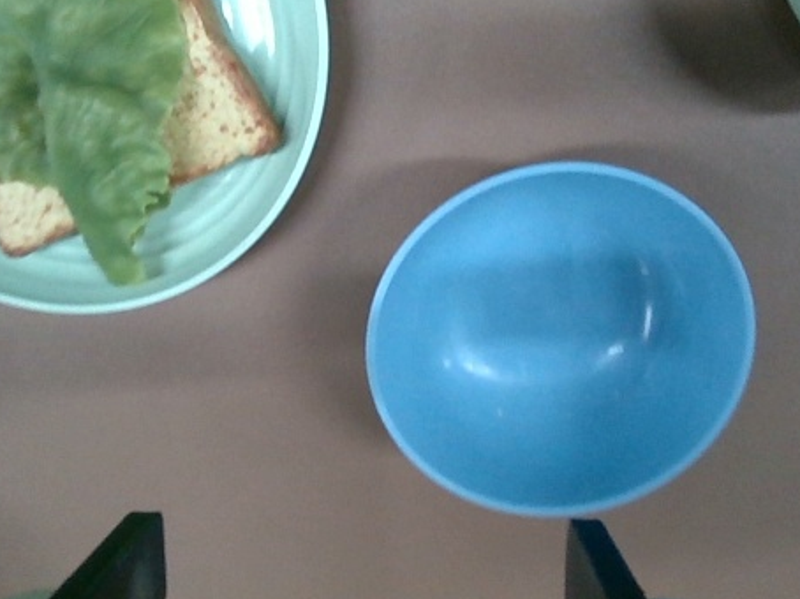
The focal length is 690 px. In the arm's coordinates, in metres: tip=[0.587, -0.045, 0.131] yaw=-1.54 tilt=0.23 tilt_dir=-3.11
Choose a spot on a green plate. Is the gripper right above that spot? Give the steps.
Green plate: at (289, 62)
Where the gripper would land: (379, 394)
Error right in the image ≈ -0.031 m
Error up in the image ≈ 0.114 m
Image right, in the arm's axes = (cos(yaw), sin(yaw)) = (cos(-1.54), sin(-1.54)) = (0.031, -1.000)
Image up, in the arm's axes = (-sin(yaw), cos(yaw)) = (1.000, 0.031)
Move = error right × image right + error up × image up = -0.031 × (0.031, -1.000) + 0.114 × (1.000, 0.031) = (0.113, 0.035) m
Target = tip + move = (0.587, -0.045) + (0.113, 0.035) = (0.700, -0.010) m
Distance to move = √(0.113² + 0.035²) = 0.118 m
Lined up (within 0.02 m)? 0.118 ≥ 0.02, so no
